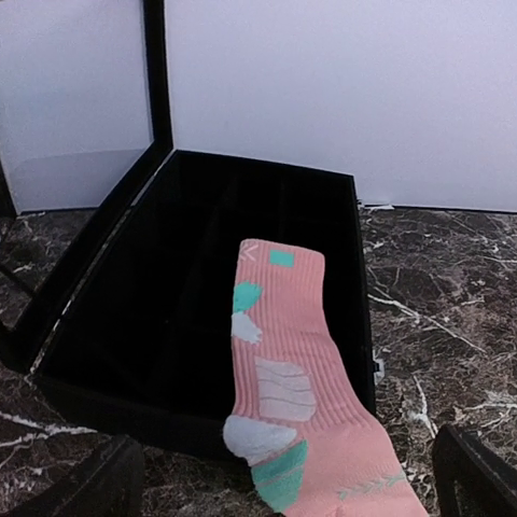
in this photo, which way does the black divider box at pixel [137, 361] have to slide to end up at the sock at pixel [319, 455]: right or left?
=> Right
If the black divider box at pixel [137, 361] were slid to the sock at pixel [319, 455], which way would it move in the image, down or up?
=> Down
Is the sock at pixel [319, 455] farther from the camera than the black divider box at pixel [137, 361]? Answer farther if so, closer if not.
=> Closer
